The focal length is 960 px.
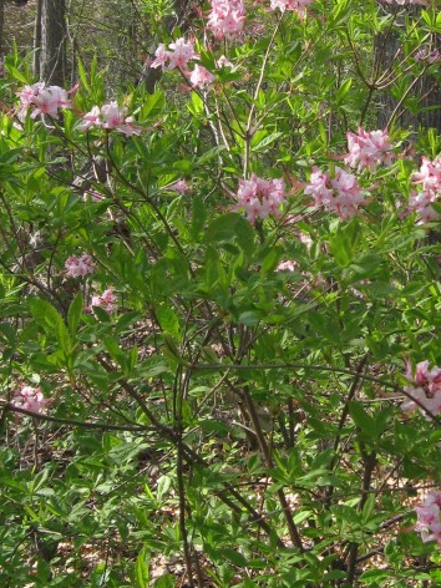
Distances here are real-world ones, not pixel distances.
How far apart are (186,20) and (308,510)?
1677mm

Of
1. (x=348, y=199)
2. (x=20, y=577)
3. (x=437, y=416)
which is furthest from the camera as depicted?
(x=20, y=577)

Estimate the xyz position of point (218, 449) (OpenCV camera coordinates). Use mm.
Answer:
(-1, 433, 2823)

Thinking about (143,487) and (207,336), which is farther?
(143,487)

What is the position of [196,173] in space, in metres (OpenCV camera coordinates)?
(-0.06, -0.31, 2.52)

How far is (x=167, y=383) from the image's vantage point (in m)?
2.38

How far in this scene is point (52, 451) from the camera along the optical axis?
346 centimetres

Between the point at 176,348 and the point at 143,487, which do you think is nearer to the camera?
the point at 176,348

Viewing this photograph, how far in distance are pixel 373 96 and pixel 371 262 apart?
1549mm

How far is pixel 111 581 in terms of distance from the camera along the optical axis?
2490 millimetres

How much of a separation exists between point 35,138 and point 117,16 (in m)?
5.82

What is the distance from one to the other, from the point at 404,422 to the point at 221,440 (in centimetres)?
109

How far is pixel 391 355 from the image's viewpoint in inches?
73.6

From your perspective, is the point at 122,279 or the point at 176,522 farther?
the point at 176,522

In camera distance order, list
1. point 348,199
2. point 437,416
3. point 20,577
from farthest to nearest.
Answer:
point 20,577, point 348,199, point 437,416

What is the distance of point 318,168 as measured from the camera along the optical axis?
2.27 meters

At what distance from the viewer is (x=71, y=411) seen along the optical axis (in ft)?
7.58

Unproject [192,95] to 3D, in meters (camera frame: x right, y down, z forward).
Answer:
(-0.07, -0.52, 2.49)

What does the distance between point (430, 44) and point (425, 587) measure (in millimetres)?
1697

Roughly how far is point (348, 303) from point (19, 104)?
0.90 m

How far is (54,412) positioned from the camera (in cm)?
237

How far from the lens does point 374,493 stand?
80.9 inches

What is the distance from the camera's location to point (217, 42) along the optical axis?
8.98ft
